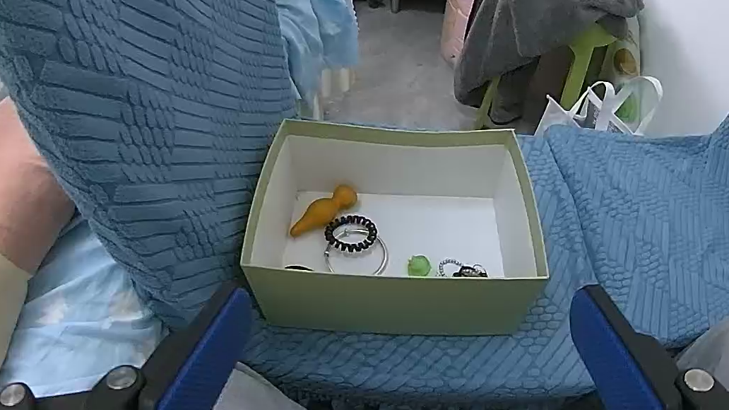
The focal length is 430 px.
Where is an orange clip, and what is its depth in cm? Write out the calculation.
Location: (322, 211)
Edges: (291, 235), (352, 188)
Span in pixels = sqrt((352 - 291)**2 + (235 - 188)**2) = 77 px
Real span ~ 8.5 cm
Distance = focal length * real span / span in pixels = 430 * 8.5 / 77 = 47.5 cm
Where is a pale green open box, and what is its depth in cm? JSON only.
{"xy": [393, 307], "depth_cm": 34.2}
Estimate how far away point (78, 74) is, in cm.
16.2
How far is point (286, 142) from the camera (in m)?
0.442
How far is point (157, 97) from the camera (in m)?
0.235
